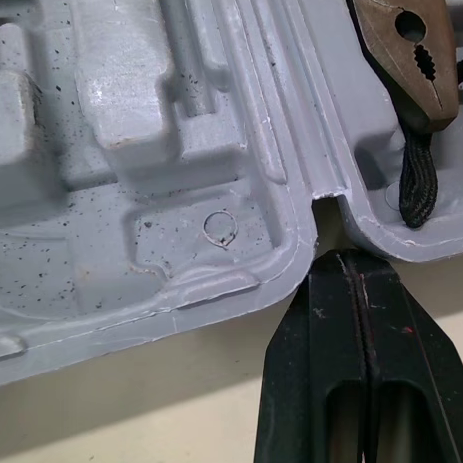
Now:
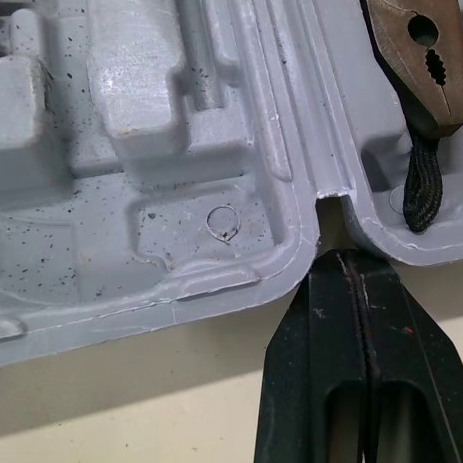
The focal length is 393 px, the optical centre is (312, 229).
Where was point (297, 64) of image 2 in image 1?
moved
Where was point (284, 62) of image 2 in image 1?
moved
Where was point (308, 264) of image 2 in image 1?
moved
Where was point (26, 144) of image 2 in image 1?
moved
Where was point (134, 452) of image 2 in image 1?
out of view
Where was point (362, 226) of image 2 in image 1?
moved
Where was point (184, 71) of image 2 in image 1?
moved
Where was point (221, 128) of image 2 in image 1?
moved
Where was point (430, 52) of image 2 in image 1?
moved
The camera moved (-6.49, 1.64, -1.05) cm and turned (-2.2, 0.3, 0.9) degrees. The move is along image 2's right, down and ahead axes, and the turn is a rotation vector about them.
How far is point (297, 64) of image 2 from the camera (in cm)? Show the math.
In image 1: it moved, so can't triangulate
Depth ~ 9.0 cm
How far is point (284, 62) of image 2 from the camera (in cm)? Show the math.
In image 1: it moved, so can't triangulate
Depth ~ 8.9 cm
